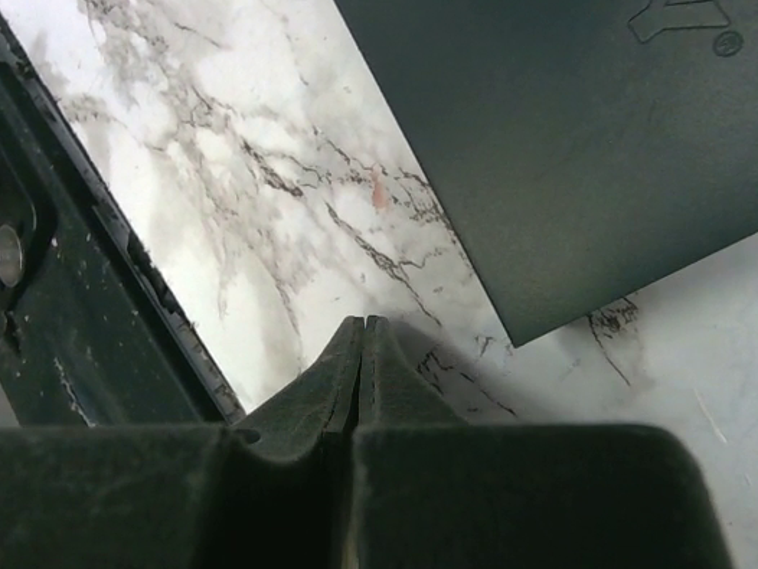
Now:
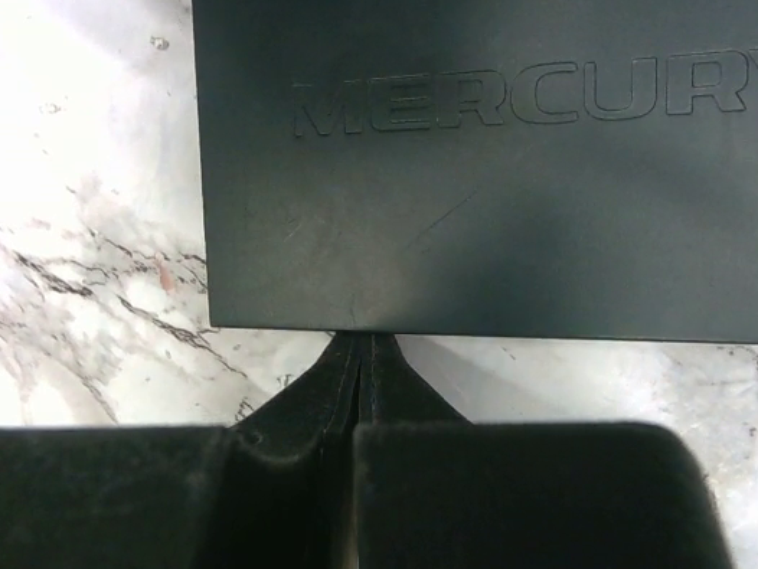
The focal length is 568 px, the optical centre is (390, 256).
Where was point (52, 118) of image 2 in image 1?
[302, 1]
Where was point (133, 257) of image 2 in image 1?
[350, 164]
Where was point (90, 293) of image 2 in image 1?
[300, 194]
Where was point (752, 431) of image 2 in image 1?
out of view
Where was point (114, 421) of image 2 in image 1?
[296, 332]
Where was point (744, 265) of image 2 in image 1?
out of view
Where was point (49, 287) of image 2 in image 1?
[265, 180]
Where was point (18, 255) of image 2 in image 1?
[244, 142]
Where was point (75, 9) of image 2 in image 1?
out of view
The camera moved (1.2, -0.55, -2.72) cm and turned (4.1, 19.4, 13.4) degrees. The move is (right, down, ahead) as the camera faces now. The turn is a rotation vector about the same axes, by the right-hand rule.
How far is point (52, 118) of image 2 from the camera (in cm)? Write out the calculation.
Same point in image 1: (302, 1)
Lens distortion: small
Without the rotation = (302, 1) rotated by (-4.1, -19.4, -13.4) degrees = (31, 71)
Parallax in y = 71 - 118 = -47 px
Pixels from centre = 71 - 256 = -185 px
Depth = (focal length * move down - pixels from centre * move ahead) / parallax = (568 * (-0.55) - (-185) * (-2.72)) / (-47) = (-312.4 - 503.2) / (-47) = -815.6 / (-47) = 17.4 cm
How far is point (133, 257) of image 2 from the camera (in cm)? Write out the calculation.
Same point in image 1: (350, 164)
Lens distortion: small
Without the rotation = (350, 164) rotated by (-4.1, -19.4, -13.4) degrees = (129, 235)
Parallax in y = 235 - 257 = -22 px
Pixels from centre = 235 - 256 = -21 px
Depth = (focal length * move down - pixels from centre * move ahead) / parallax = (568 * (-0.55) - (-21) * (-2.72)) / (-22) = (-312.4 - 57.12) / (-22) = -369.52 / (-22) = 16.8 cm
